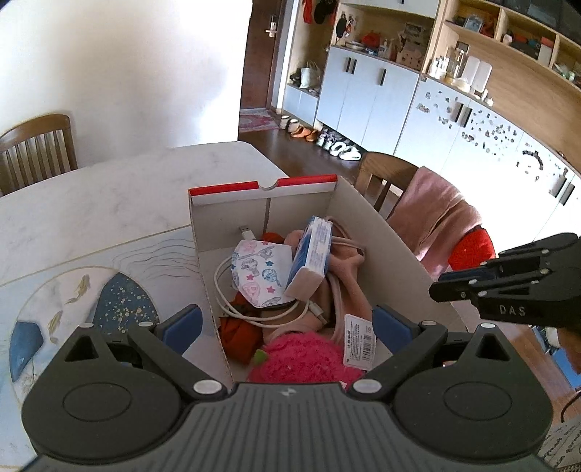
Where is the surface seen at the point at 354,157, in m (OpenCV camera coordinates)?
(0.611, -0.778, 2.367)

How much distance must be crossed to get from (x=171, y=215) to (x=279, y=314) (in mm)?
267

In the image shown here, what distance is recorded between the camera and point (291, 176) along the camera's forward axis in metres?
2.04

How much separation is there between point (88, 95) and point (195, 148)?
79.4 centimetres

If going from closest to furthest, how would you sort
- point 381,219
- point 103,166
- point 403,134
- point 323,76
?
point 381,219 → point 103,166 → point 403,134 → point 323,76

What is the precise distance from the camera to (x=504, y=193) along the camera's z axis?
4.210 ft

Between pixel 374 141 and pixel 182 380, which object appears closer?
pixel 182 380

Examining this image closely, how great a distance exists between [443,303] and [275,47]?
326.8 centimetres

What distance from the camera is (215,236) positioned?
1.211 ft

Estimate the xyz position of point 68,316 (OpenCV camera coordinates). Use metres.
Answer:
(-0.288, 0.098, 0.262)

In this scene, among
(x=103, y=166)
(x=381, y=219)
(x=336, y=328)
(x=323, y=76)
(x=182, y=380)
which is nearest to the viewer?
(x=182, y=380)

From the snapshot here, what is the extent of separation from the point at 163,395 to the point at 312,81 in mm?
3102

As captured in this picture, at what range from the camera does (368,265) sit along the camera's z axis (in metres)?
0.34

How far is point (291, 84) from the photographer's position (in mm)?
2738

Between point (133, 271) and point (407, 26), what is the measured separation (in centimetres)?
260.1

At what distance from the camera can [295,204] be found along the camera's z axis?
0.38m

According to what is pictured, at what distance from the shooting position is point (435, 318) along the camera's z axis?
253mm

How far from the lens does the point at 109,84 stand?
84.5 centimetres

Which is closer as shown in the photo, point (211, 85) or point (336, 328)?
point (336, 328)

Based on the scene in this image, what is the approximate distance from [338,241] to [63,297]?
391 mm

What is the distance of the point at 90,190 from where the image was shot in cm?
44.2

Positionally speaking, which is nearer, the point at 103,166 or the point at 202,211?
the point at 202,211

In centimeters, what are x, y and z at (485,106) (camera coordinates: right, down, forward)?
(122.5, -84.1, 119.4)
